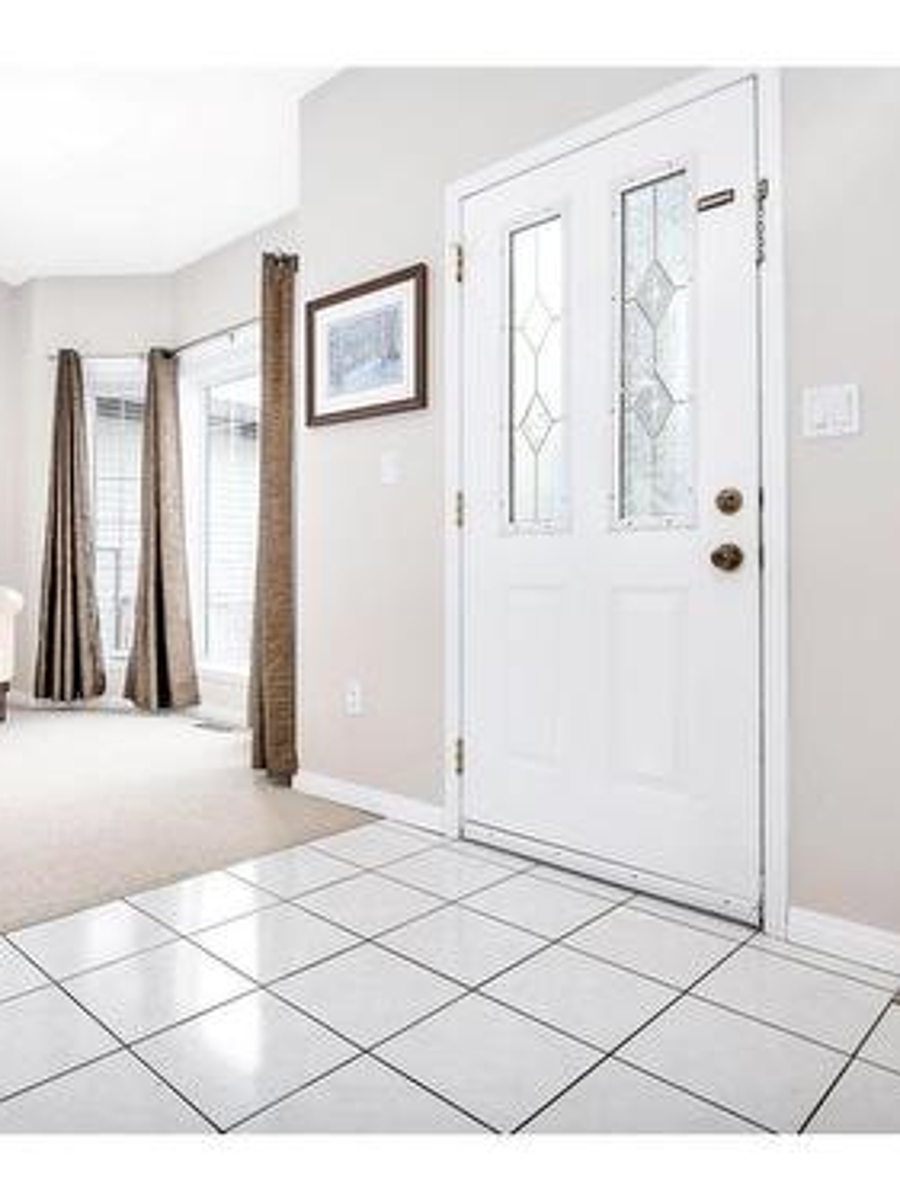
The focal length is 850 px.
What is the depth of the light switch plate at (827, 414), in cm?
187.6
